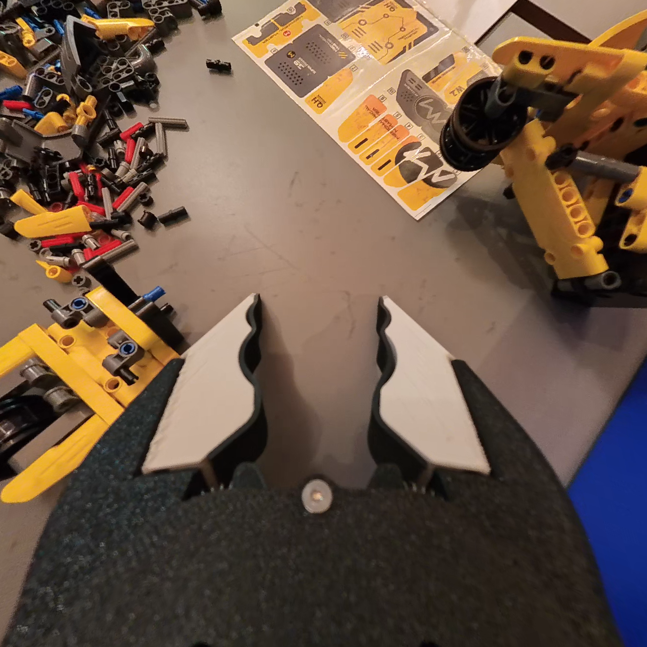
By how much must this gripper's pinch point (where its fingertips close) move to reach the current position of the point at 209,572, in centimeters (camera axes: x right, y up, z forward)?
(-1.8, -5.3, -11.0)

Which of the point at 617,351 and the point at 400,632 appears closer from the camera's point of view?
the point at 400,632

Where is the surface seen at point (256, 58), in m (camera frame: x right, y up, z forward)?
(-0.047, 0.187, 0.192)

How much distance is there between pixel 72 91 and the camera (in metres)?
0.173

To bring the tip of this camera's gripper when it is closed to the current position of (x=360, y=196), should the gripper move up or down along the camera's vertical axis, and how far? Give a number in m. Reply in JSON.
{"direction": "up", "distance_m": 0.065}

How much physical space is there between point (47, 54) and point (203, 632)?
316 mm

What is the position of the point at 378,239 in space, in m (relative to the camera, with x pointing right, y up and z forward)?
(0.033, 0.051, 0.164)

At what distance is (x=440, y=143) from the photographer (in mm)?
137

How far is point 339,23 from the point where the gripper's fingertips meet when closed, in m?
0.209

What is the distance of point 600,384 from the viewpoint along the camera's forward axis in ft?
0.481

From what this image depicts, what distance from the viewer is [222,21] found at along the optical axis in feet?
0.653

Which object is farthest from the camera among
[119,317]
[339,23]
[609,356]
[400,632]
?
[339,23]

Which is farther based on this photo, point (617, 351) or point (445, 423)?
point (617, 351)

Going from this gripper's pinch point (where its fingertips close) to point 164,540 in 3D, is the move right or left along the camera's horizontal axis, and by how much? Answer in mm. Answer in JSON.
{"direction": "left", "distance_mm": 27}

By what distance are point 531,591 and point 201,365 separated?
8.9 centimetres

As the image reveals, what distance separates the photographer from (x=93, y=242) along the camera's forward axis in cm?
15.4

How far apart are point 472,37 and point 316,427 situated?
0.288 metres

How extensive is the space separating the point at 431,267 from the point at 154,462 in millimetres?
156

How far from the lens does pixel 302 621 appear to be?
0.126 feet

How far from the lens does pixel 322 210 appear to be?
16.7 cm

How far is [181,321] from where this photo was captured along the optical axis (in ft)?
0.493

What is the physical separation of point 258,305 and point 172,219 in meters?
0.083

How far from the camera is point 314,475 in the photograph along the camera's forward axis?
13.4 centimetres

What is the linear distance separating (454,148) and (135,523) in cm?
17.4

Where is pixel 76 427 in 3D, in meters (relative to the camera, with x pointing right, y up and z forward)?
(-0.108, -0.045, 0.119)

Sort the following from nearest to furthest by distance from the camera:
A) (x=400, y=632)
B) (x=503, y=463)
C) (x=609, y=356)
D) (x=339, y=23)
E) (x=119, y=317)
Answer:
(x=400, y=632), (x=503, y=463), (x=119, y=317), (x=609, y=356), (x=339, y=23)

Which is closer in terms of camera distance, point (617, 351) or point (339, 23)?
point (617, 351)
